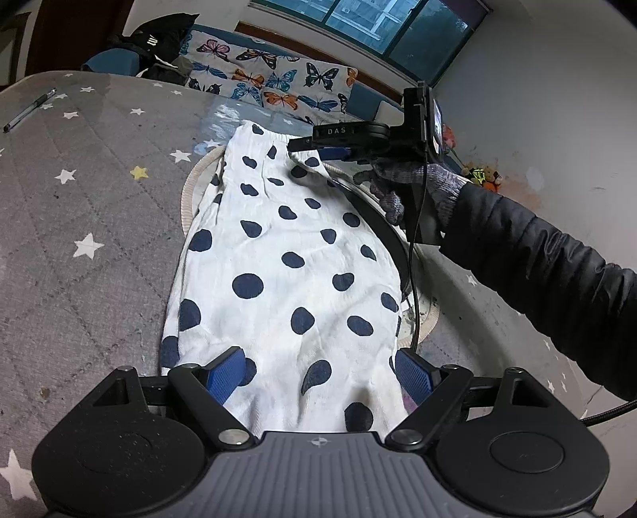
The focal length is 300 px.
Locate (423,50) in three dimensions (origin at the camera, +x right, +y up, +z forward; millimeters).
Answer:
(1030, 2330, 2239)

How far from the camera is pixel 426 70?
2.424m

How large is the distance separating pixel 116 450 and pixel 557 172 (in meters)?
2.329

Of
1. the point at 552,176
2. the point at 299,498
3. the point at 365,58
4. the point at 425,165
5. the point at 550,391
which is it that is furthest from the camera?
the point at 365,58

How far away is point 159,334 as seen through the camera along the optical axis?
0.507 ft

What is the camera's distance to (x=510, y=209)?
265mm

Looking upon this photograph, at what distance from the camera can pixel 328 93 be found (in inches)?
65.73

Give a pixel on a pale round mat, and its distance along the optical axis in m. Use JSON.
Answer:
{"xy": [195, 187], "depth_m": 0.258}

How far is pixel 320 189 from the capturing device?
0.360m

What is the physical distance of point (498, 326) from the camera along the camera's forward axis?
37.3cm

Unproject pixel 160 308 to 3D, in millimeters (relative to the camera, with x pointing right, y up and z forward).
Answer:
(-101, -19, 165)

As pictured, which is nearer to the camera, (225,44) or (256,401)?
(256,401)

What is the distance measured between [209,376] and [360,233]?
10.17 inches

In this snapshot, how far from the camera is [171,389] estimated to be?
8.3 cm

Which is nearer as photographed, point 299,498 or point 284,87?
point 299,498

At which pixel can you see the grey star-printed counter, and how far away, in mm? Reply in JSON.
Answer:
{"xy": [88, 191], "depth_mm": 186}

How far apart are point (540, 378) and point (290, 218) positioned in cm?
43.2

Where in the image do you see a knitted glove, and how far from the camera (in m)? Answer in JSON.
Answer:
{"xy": [446, 189], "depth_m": 0.297}

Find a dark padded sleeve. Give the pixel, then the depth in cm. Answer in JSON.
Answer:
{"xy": [557, 271], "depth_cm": 22.7}

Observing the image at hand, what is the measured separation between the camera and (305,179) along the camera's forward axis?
35.7cm

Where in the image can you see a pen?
[28, 110]

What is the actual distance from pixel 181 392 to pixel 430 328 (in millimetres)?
260
